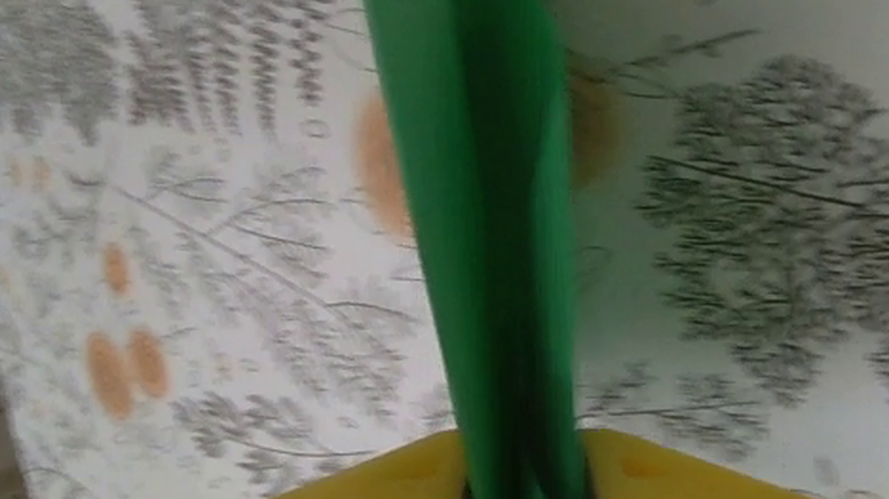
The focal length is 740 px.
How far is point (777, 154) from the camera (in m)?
0.12
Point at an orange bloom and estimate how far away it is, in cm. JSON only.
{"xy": [105, 365], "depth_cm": 31.1}
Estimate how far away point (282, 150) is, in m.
0.21
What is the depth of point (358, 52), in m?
0.18
